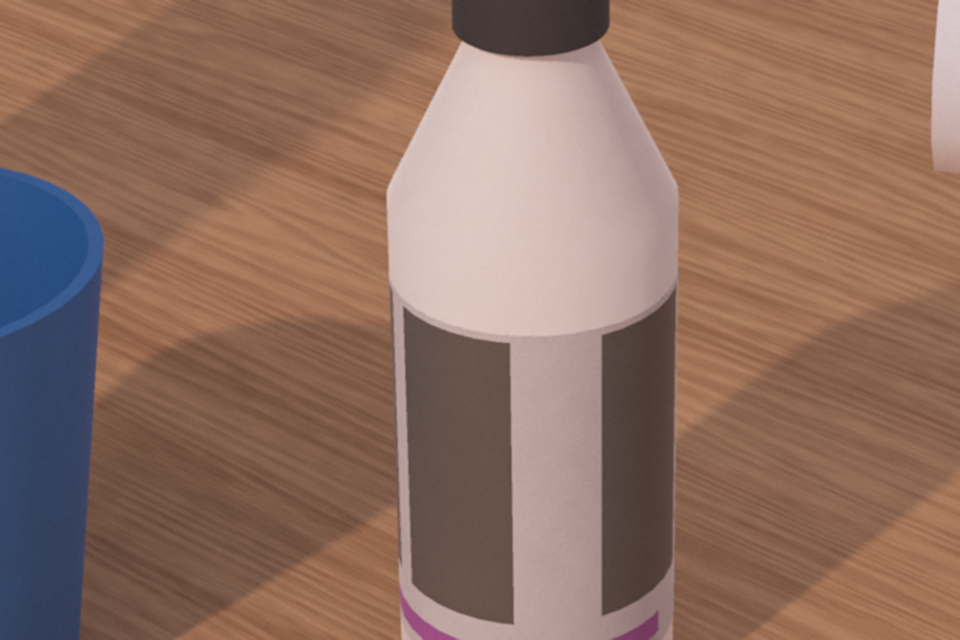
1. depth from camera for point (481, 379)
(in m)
About 0.646 metres.
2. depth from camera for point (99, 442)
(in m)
About 0.793 metres.
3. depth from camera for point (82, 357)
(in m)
About 0.661 metres.
